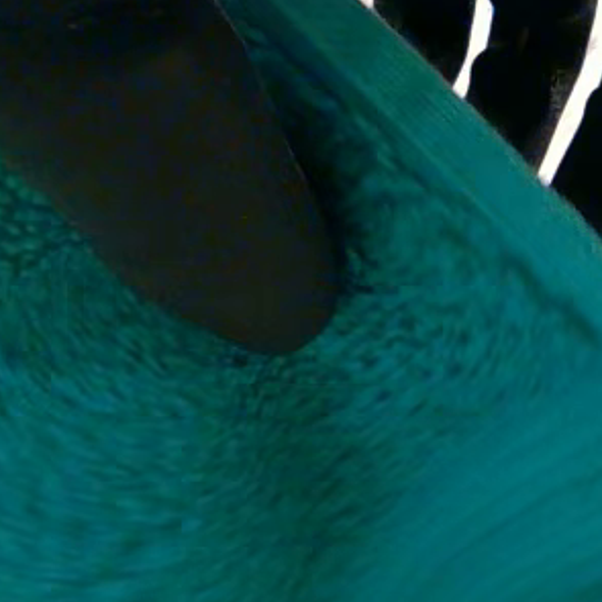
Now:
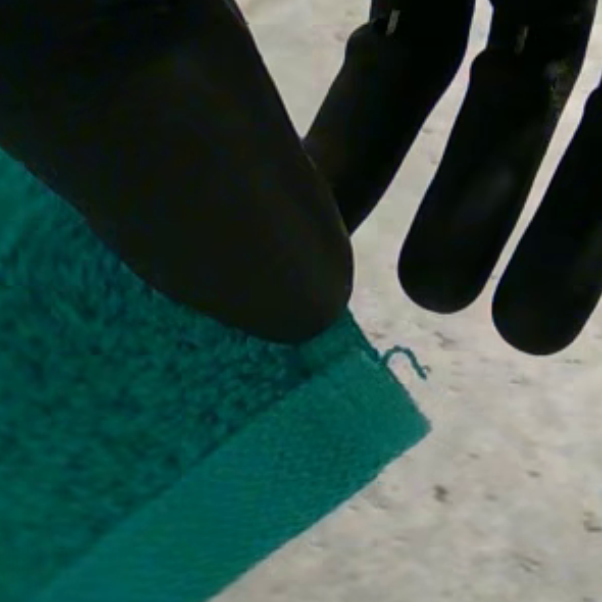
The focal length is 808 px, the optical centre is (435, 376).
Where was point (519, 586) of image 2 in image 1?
out of view
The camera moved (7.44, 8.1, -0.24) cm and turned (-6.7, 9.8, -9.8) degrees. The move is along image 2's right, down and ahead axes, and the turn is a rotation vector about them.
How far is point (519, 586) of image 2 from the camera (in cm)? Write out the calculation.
In image 1: out of view, so can't triangulate
Estimated depth ≈ 53.3 cm
